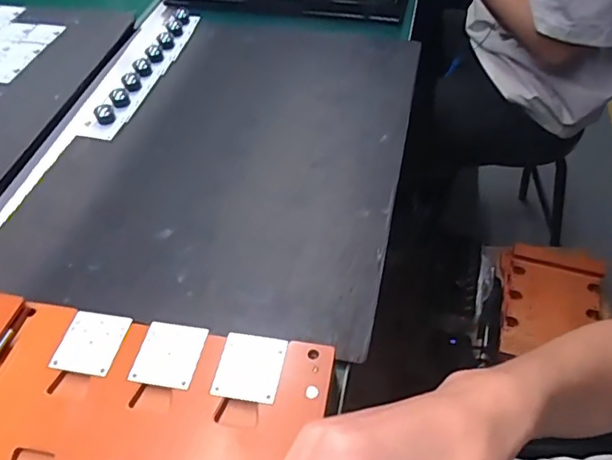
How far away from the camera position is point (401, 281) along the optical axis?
1136 mm

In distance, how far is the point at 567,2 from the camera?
730mm

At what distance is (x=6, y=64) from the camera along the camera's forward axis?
2.255 feet

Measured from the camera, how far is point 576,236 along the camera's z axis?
1.474 metres

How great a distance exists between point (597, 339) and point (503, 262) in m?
0.722

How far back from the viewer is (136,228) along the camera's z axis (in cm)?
51.0

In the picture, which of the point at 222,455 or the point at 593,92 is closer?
the point at 222,455

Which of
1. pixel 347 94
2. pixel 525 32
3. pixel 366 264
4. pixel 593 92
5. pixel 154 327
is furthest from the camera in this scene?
pixel 525 32

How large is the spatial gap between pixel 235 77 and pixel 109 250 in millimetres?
271

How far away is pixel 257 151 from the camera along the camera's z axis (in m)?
0.563

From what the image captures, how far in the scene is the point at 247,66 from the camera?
661 mm

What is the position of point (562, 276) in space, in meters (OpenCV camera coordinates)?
(0.496, 0.091, 1.016)

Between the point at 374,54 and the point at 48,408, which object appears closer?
the point at 48,408

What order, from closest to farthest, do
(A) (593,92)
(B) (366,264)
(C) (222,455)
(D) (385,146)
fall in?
(C) (222,455) < (B) (366,264) < (D) (385,146) < (A) (593,92)

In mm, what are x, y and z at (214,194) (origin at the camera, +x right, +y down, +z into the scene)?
(-92, -35, 537)

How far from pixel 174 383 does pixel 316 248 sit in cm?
17.7

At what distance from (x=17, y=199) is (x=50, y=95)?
17.1cm

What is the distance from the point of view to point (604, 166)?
128.8cm

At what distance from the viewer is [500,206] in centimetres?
147.1

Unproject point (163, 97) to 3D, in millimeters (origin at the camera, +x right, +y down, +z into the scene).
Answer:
(-173, -161, 650)

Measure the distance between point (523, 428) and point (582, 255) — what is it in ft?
3.010

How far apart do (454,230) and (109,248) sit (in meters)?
1.181

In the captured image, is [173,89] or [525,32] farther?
[525,32]
